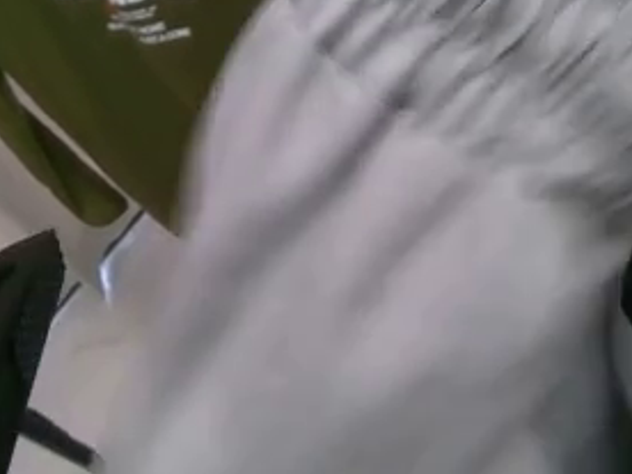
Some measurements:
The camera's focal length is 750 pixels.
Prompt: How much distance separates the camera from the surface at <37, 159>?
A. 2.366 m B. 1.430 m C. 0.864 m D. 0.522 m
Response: C

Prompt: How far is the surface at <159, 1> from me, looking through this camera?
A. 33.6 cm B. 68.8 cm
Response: B

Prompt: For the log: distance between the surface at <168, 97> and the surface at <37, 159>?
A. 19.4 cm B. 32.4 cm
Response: A

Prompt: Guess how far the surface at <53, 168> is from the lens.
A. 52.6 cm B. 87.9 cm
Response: B

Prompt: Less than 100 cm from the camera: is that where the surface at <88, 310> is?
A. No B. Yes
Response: A

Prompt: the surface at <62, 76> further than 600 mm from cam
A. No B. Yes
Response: B

